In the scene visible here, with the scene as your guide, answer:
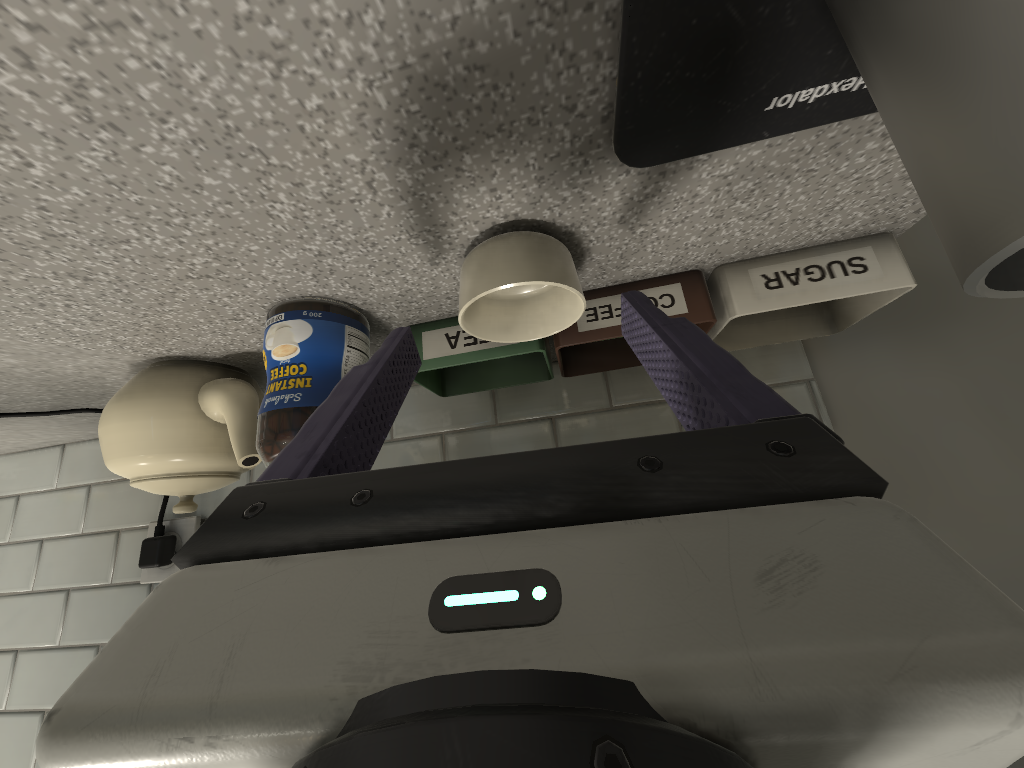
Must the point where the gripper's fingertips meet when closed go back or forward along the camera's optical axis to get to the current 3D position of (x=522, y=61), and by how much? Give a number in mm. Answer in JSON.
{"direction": "back", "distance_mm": 58}

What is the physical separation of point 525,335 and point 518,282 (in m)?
0.085

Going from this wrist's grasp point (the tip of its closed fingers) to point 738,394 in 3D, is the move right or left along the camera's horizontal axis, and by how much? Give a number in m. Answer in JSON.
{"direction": "right", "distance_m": 0.060}

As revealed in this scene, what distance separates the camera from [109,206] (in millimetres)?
192

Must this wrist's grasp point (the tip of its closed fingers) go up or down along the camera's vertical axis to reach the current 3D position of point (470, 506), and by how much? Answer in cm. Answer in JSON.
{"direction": "down", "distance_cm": 5.3}

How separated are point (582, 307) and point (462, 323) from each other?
0.272ft

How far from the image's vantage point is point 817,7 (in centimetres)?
12.6

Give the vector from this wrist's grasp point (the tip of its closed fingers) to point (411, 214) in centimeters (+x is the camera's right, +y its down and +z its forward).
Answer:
(-6.3, -7.1, 1.5)

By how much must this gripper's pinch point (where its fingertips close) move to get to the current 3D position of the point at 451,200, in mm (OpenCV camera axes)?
(-37, -76, 8)

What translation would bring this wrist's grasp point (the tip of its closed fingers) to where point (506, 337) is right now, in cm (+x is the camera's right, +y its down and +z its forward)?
(-0.7, -0.7, 8.7)

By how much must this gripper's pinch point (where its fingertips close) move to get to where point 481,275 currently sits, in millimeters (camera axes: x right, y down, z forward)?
(-21, -36, 19)

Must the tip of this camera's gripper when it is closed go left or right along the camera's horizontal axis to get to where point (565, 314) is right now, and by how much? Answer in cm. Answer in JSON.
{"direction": "right", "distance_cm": 3.8}

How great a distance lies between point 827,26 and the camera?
132 millimetres

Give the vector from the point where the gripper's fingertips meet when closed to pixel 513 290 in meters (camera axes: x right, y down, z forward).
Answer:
(-0.001, -0.045, 0.091)

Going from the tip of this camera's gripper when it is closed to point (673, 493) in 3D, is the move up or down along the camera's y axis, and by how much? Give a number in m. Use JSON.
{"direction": "down", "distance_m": 0.049}

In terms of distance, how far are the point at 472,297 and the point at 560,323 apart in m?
0.084

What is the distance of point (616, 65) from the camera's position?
0.505 ft

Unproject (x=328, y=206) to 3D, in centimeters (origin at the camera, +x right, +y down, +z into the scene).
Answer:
(-10.4, -10.0, 20.8)

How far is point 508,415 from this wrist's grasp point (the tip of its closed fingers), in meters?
0.297

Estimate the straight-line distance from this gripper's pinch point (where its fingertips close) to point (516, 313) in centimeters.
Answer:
9.6
